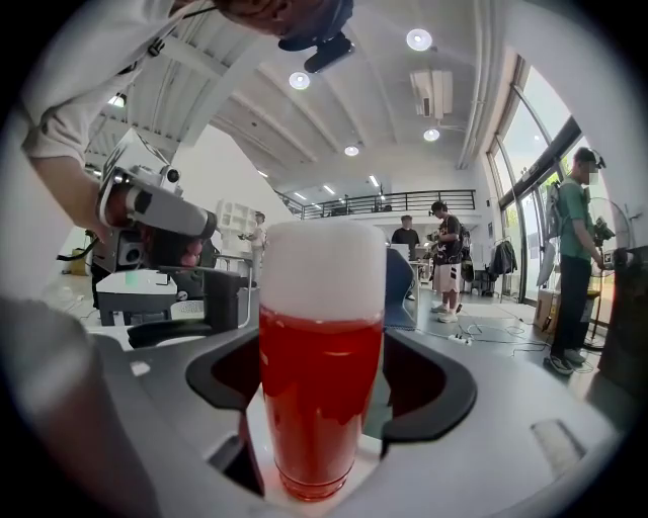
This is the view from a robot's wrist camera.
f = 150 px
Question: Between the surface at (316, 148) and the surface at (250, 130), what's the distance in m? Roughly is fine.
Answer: 3.1

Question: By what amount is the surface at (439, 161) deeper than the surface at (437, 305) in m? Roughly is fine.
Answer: 2.2

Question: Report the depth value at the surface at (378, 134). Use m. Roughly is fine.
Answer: 5.2

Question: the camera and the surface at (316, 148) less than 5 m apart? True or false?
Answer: False.

